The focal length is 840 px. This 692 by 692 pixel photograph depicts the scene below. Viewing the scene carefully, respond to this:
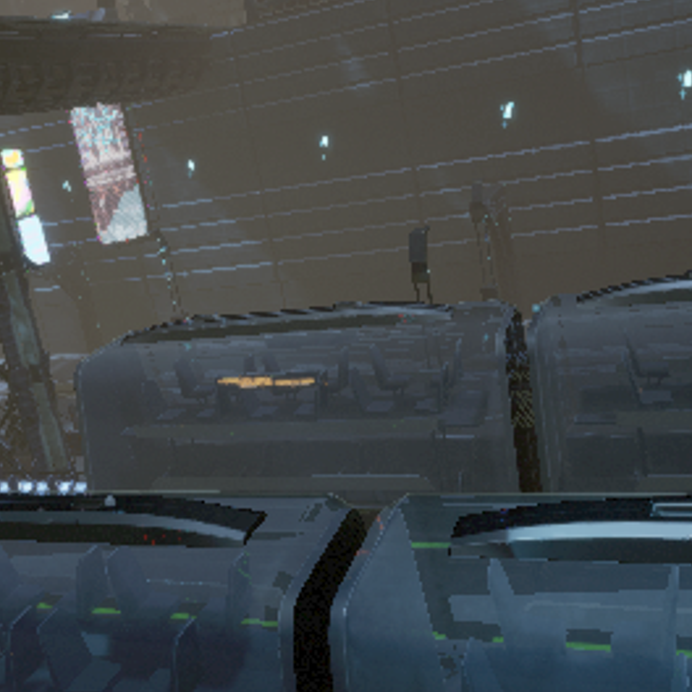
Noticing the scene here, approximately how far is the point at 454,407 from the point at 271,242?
62.3 feet

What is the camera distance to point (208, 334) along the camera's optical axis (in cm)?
1513

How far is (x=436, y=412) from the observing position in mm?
13635

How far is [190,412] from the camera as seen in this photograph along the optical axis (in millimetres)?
16649

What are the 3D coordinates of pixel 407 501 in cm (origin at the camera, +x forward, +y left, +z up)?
(1480, -101, -262)

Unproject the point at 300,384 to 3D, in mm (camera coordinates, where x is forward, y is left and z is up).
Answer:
(13881, 790, -578)

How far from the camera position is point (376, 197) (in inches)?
1203

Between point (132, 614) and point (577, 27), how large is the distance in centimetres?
2397

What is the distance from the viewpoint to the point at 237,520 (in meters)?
8.15

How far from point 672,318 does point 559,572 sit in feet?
54.5

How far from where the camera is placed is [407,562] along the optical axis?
28.7 feet

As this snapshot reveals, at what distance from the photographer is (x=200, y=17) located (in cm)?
4302

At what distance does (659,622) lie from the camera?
8.11m

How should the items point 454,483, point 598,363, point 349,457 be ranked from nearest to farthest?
point 454,483 < point 349,457 < point 598,363

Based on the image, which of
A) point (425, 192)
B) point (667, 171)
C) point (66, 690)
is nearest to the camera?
point (66, 690)

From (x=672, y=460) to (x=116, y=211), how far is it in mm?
25841

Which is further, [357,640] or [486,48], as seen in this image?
[486,48]

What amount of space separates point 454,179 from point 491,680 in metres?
23.7

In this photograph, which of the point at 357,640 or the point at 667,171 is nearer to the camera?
the point at 357,640

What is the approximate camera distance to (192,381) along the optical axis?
16802mm

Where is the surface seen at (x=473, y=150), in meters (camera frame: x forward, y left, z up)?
(28.95, -4.34, 6.85)

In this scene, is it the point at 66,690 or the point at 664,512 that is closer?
the point at 664,512

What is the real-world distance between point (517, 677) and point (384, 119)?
24051 mm
